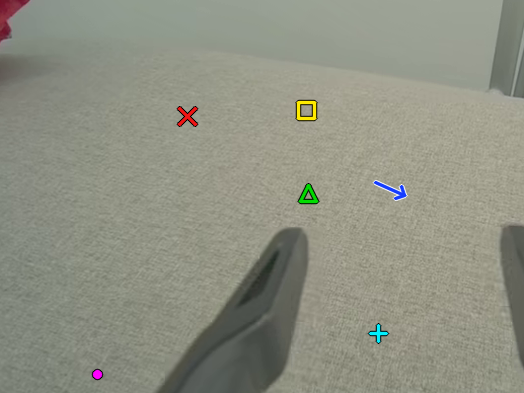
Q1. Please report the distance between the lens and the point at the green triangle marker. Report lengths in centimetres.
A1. I'd say 31.8 cm.

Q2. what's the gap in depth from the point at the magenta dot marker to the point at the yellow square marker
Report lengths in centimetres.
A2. The point at the yellow square marker is 16.7 cm farther back.

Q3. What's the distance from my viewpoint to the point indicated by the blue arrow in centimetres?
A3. It's about 30.4 cm away.

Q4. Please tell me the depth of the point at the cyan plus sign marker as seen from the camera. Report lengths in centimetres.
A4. Around 22.9 cm.

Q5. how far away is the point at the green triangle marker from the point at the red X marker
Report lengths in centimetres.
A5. It's about 14.5 cm.

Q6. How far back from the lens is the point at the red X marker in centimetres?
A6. Roughly 41.6 cm.

